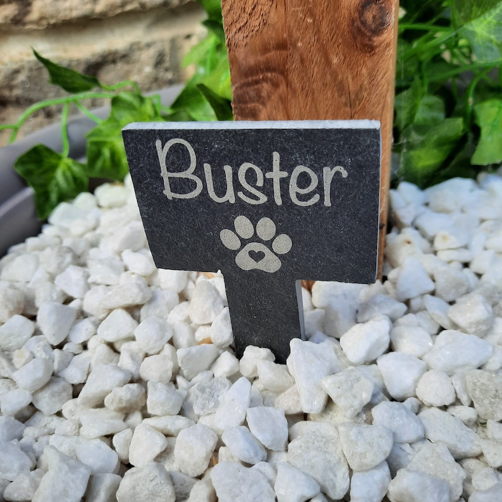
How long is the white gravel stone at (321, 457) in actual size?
Around 3.0 centimeters long.
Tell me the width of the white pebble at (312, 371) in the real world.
About 1.9 centimeters, judging by the image.
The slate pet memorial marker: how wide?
About 9.1 centimeters.
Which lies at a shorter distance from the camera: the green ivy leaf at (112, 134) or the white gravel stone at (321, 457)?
That would be the white gravel stone.
